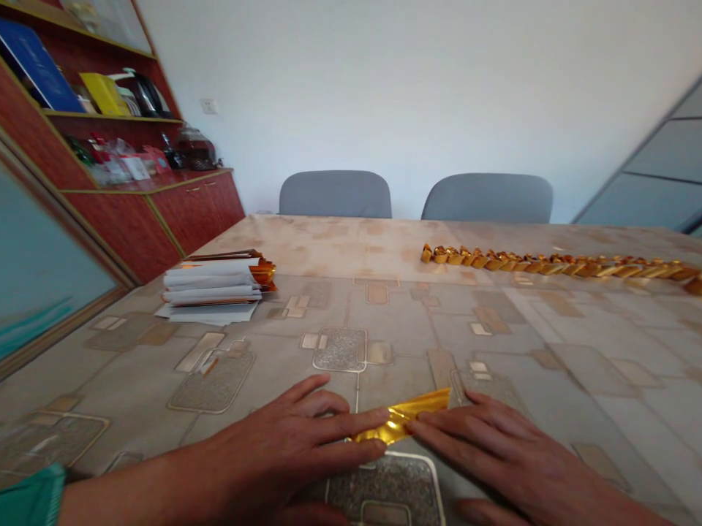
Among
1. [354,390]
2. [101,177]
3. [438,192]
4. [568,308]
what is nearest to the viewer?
[354,390]

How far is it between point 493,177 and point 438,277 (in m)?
0.57

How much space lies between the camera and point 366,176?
2.657ft

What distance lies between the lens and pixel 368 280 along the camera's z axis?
0.45 meters

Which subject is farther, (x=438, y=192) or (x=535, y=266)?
(x=438, y=192)

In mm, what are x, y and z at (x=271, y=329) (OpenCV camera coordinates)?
(-116, 127, 330)

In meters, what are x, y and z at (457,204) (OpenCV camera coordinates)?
(0.352, -0.260, 0.776)

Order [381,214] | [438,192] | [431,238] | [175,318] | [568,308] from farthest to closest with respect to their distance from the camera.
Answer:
[381,214]
[438,192]
[431,238]
[568,308]
[175,318]

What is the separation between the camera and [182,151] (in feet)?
4.56

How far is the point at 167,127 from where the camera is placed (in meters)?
1.35

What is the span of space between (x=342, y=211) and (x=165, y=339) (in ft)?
2.28

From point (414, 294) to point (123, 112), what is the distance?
173.7 cm

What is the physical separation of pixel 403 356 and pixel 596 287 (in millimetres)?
440

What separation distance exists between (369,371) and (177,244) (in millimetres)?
1306

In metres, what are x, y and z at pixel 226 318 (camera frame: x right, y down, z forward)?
(-0.188, 0.111, 0.343)

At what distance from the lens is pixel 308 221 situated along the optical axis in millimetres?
740

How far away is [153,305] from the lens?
1.182 ft

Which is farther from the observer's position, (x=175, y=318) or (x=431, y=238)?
(x=431, y=238)

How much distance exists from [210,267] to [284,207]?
0.54 meters

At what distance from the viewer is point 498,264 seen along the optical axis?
485 mm

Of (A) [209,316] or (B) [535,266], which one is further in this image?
(B) [535,266]

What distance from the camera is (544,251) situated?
57.6 cm

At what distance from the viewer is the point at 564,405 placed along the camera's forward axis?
25.5 centimetres
